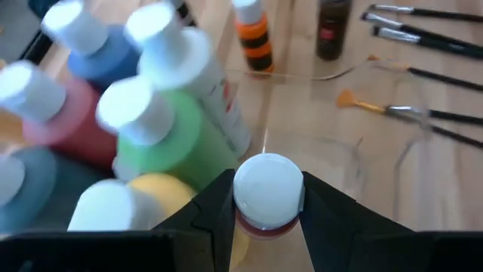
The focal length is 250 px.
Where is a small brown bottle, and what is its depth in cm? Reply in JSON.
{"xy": [333, 40], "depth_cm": 26.5}
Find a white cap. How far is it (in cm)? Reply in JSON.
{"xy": [32, 94], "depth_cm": 12.9}
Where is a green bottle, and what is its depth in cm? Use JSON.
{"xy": [171, 143], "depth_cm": 12.2}
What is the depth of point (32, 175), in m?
0.130
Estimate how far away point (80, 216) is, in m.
0.086
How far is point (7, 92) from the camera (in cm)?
12.6
